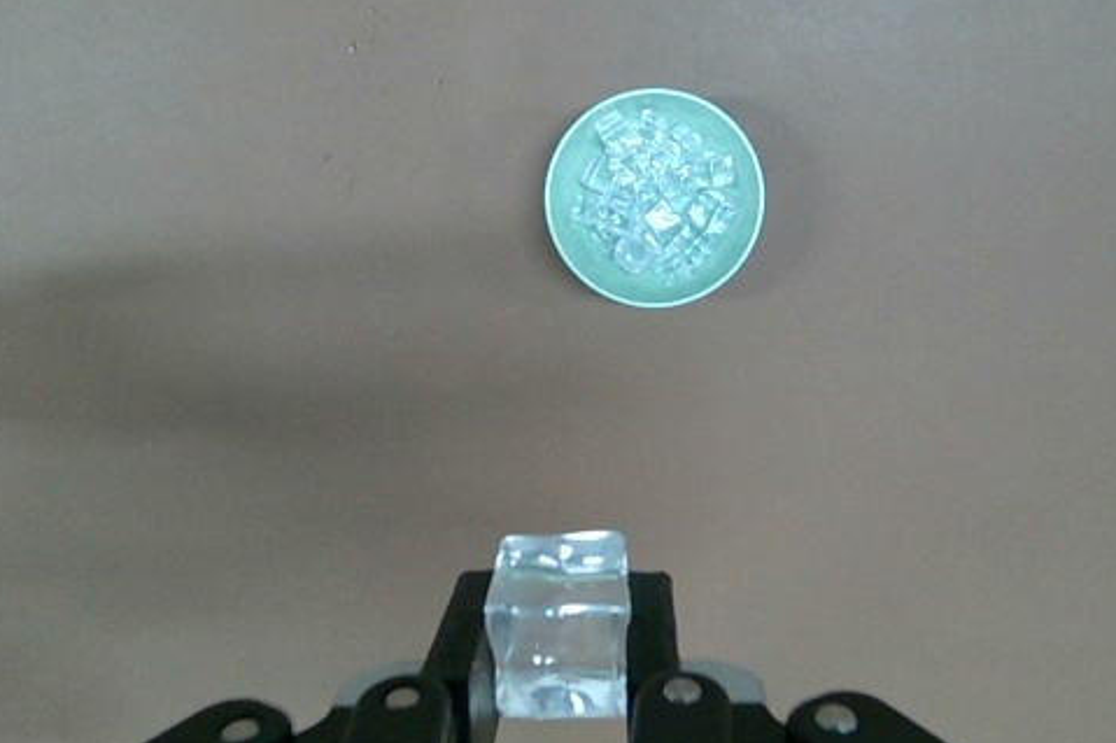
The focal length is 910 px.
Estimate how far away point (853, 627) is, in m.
0.661
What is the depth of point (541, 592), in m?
0.142
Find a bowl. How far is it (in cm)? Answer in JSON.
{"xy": [646, 289], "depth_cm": 57.8}
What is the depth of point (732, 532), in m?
0.649
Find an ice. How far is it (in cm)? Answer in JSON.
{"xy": [558, 609], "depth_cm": 13.9}
